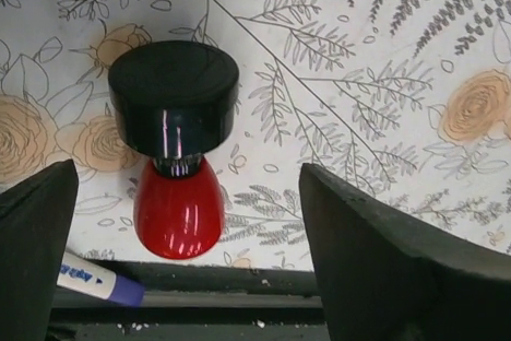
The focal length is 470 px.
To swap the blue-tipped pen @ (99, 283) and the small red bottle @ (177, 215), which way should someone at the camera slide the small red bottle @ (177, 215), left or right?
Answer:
left
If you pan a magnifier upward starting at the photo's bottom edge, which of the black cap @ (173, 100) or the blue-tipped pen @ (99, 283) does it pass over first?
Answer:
the blue-tipped pen
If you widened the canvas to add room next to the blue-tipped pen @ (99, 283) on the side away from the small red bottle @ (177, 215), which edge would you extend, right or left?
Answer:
left
